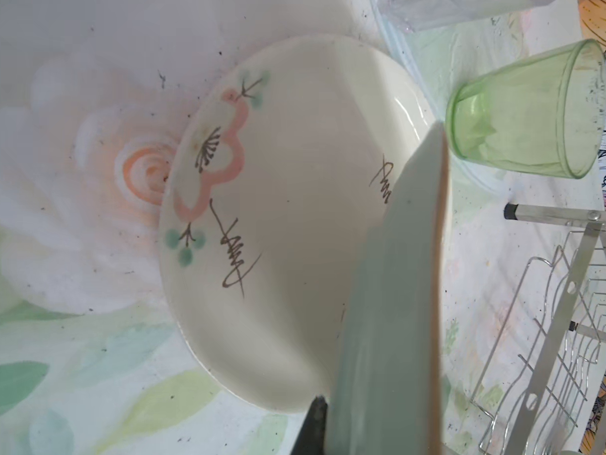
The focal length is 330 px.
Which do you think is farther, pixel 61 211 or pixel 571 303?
pixel 571 303

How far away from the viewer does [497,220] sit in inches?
12.75

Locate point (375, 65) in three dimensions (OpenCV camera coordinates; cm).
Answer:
(4.4, -8.9, 19.3)

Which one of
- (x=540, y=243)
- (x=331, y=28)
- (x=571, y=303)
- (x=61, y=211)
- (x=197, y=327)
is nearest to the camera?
(x=61, y=211)

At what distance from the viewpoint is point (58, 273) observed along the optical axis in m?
0.149

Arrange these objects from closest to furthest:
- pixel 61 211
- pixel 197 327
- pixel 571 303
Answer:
pixel 61 211, pixel 197 327, pixel 571 303

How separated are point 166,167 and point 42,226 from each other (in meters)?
0.048

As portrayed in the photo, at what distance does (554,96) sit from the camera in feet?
0.585

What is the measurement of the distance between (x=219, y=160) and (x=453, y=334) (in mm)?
266

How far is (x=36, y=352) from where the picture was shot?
0.490 feet

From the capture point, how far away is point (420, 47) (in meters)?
0.234

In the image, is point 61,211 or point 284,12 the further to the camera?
point 284,12

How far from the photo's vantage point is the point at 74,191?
148mm

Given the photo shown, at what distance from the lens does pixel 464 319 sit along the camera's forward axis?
0.315m

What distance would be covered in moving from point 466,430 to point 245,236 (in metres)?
0.338

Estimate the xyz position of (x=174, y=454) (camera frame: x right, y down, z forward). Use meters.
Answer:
(-0.064, 0.108, 0.183)

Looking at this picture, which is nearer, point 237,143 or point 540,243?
point 237,143

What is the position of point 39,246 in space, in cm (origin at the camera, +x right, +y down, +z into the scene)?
(-9.8, 0.7, 14.5)

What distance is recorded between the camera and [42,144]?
0.141 metres

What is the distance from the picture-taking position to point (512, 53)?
299mm

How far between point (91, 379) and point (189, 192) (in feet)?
0.282

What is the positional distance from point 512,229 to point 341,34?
0.278 metres

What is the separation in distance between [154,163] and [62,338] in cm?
7.6
